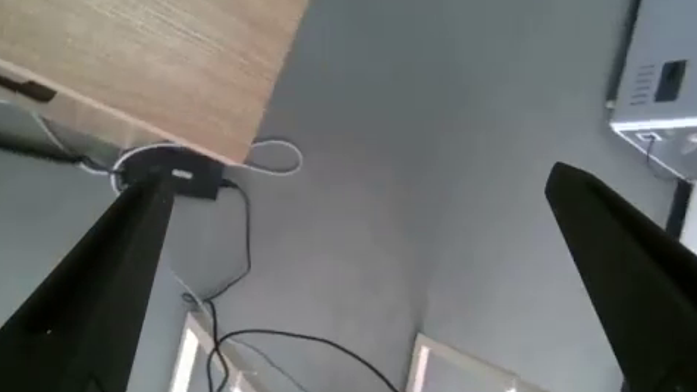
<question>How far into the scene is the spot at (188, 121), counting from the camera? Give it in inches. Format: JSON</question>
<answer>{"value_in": 14.3}</answer>
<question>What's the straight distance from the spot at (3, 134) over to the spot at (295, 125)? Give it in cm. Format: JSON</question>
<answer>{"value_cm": 60.0}</answer>
